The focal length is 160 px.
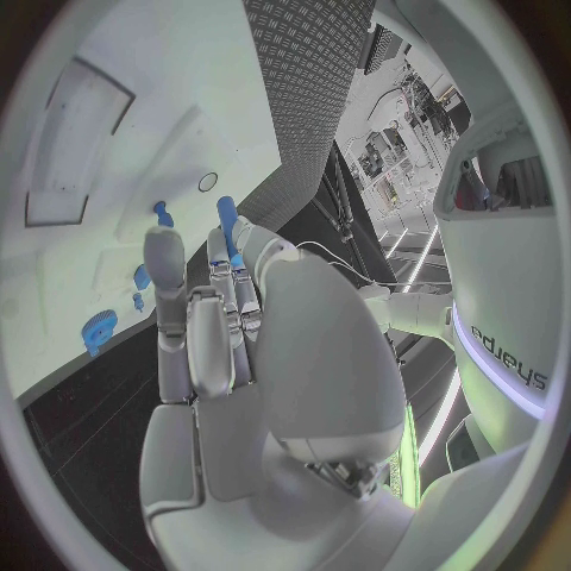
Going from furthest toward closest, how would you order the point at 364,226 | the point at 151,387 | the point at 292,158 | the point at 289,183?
the point at 364,226 → the point at 151,387 → the point at 289,183 → the point at 292,158

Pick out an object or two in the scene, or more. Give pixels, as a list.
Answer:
- peg (226, 223)
- board (107, 144)

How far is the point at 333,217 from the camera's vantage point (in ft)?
2.213

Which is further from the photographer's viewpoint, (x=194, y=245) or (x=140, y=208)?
(x=194, y=245)

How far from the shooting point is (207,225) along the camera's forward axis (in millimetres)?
215

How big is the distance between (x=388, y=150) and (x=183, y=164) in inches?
137.00

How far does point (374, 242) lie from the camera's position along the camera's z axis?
131.5cm

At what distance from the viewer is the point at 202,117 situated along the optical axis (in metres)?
0.081

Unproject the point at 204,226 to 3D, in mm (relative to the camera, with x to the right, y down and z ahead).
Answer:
(-110, -68, 212)

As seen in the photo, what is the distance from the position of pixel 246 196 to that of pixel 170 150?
0.164 metres

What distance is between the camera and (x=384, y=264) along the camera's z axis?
1367 millimetres

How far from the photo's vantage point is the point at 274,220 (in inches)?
19.20

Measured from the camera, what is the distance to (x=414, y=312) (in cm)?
33.8

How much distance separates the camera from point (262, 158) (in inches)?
7.03

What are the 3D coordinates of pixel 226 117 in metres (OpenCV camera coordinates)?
(-0.042, -0.105, 0.095)

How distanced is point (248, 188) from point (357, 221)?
1.293 meters

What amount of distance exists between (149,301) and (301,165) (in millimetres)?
363

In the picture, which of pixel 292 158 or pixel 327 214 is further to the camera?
pixel 327 214
